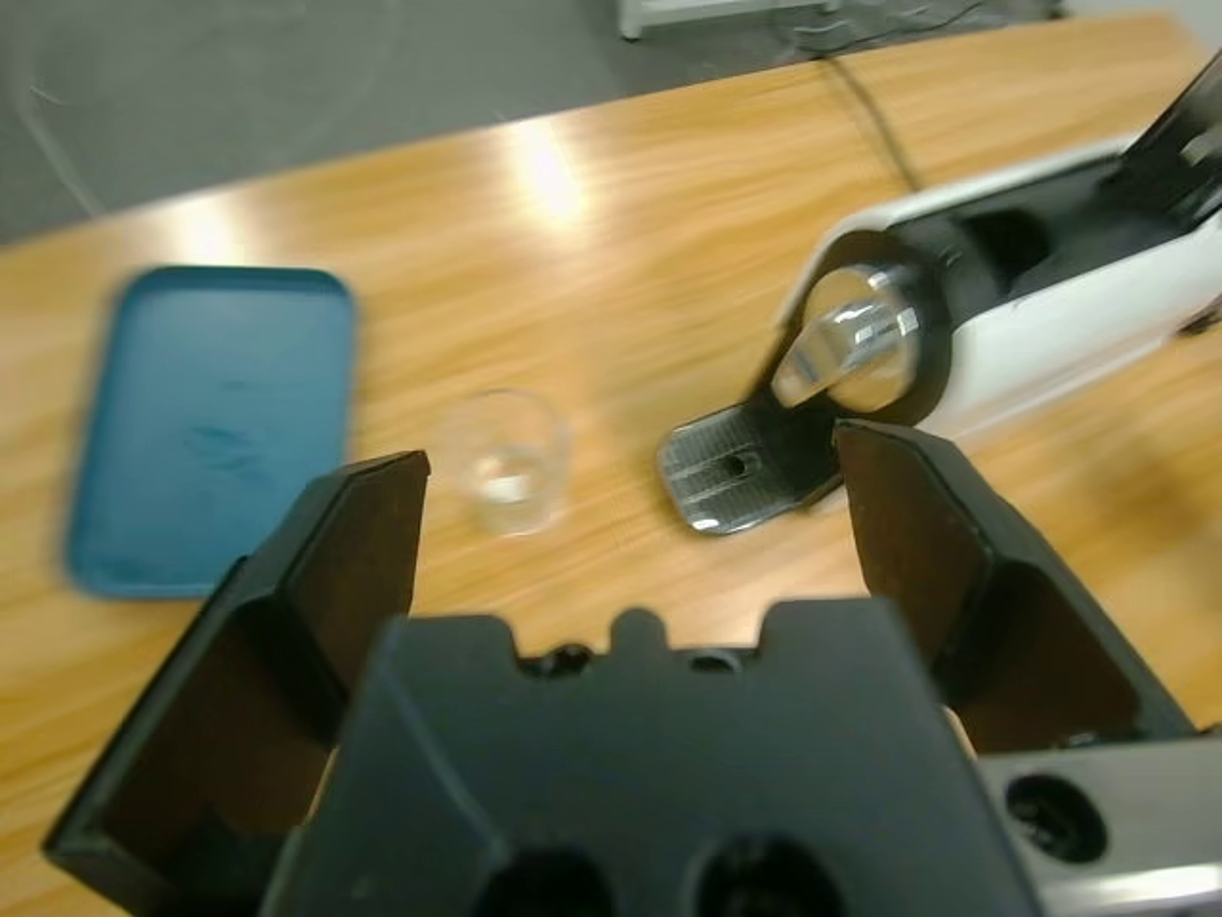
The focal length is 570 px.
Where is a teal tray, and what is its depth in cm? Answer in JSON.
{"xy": [199, 447], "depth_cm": 37.7}
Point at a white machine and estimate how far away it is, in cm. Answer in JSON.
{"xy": [1070, 306], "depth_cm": 22.7}
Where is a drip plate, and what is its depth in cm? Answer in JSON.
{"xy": [737, 469], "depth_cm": 39.0}
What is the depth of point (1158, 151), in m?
0.230
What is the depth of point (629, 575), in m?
0.384
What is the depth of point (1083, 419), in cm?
46.6
